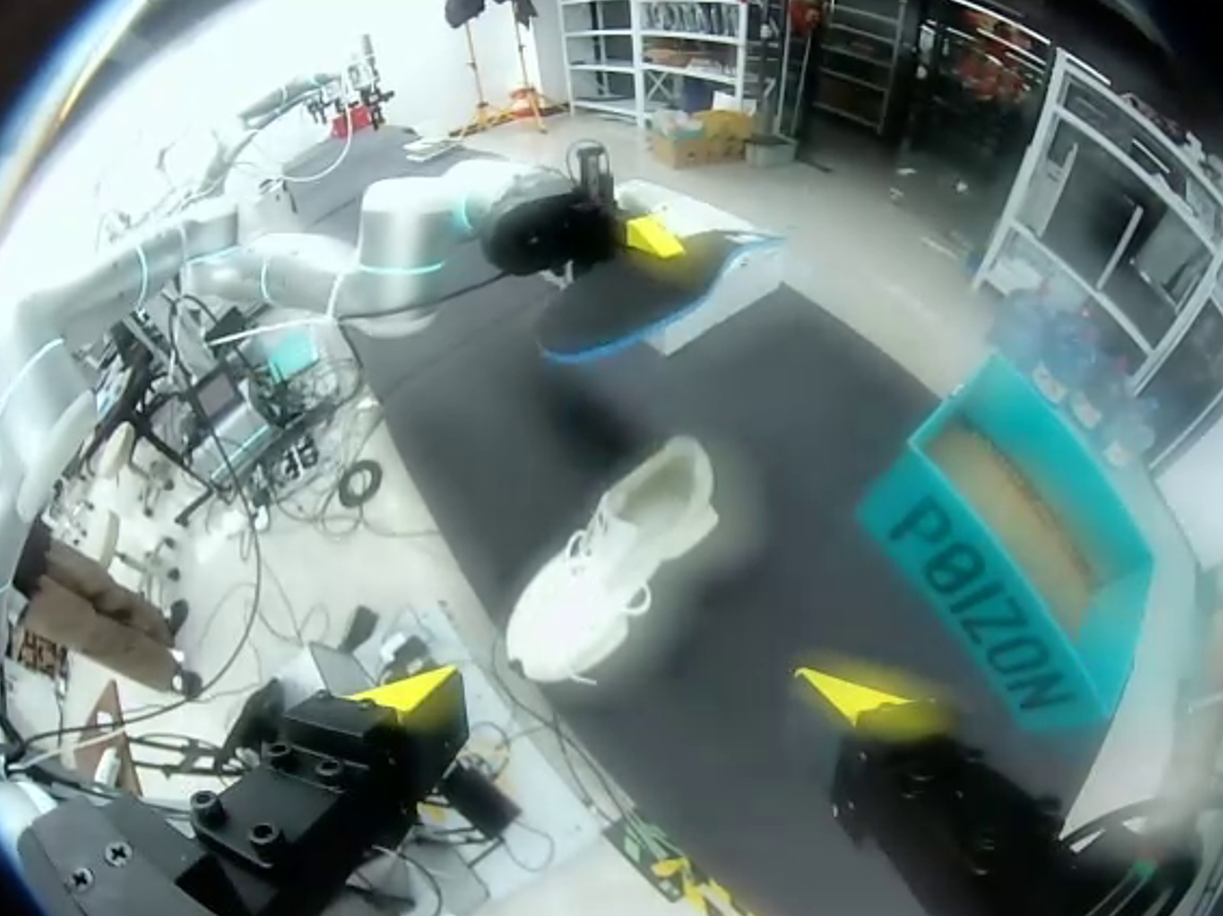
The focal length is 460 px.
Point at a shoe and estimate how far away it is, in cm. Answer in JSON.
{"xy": [573, 612], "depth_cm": 40.9}
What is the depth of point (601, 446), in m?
0.579
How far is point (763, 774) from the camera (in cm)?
39.9
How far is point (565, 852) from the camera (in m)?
0.879
